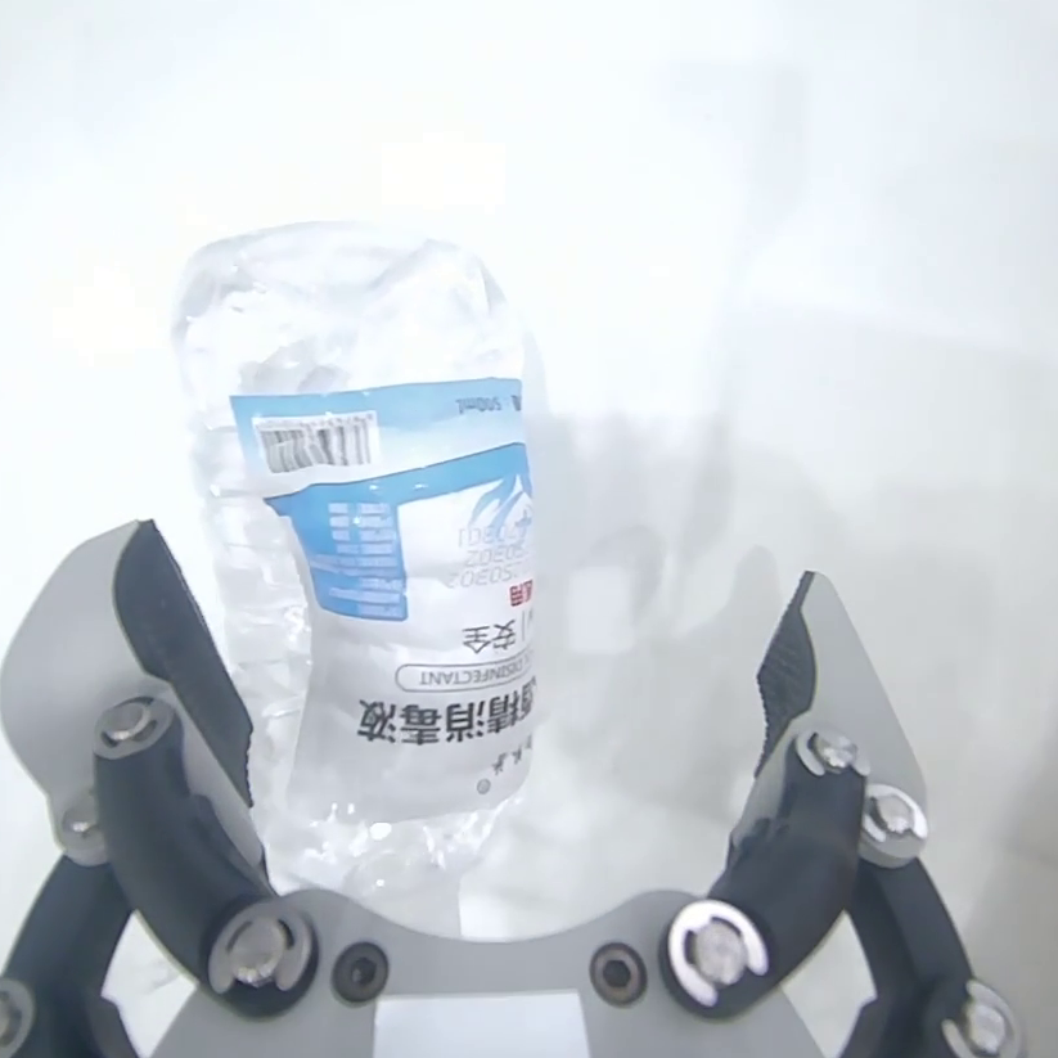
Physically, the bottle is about 13.9 cm in length.
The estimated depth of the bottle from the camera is 10.8 cm.
